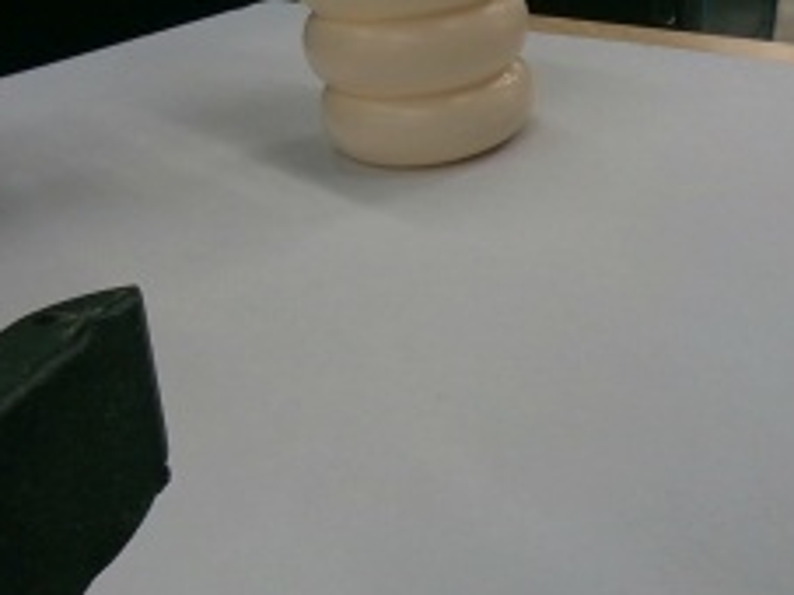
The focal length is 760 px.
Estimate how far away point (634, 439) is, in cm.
19.3
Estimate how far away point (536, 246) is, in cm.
27.8
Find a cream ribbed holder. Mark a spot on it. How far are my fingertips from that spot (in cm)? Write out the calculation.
Where the fingertips would meet: at (541, 369), depth ≈ 11.2 cm
Cream ribbed holder: at (417, 19), depth ≈ 30.9 cm
Forward = object depth − fingertip depth = 30.9 − 11.2 = 19.7 cm
Right of the fingertips ≈ -3.5 cm
Down from the fingertips ≈ -13.1 cm
Total distance = √(forward² + right² + down²) = √(19.7² + (-3.5)² + (-13.1)²) = 23.9 cm
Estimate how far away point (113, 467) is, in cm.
7.9
